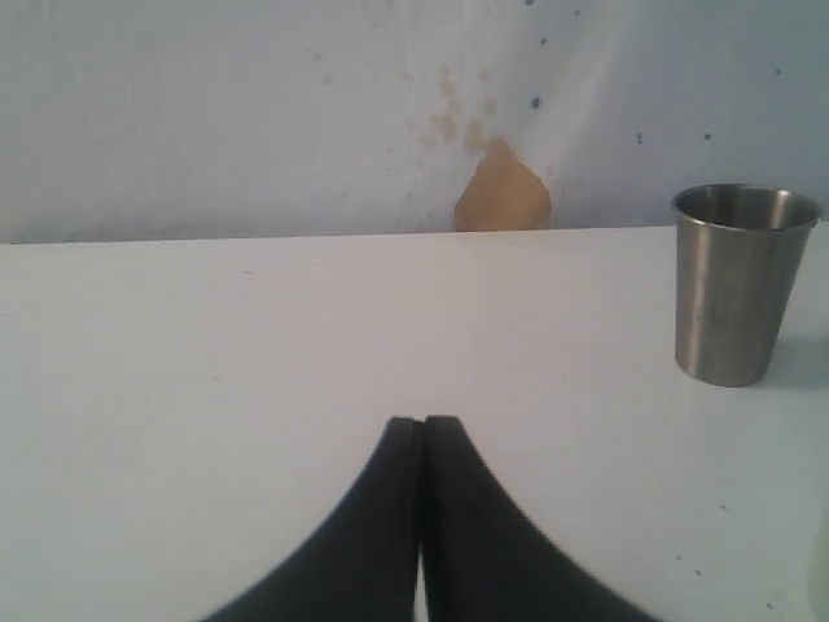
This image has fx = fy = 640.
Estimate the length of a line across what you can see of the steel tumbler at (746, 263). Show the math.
Actual span ≈ 13.9 cm
Edges: (746, 184), (746, 385)
Span in pixels = 385 - 184 = 201 px
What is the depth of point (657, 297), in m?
0.572
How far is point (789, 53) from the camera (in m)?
0.668
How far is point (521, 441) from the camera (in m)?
0.405
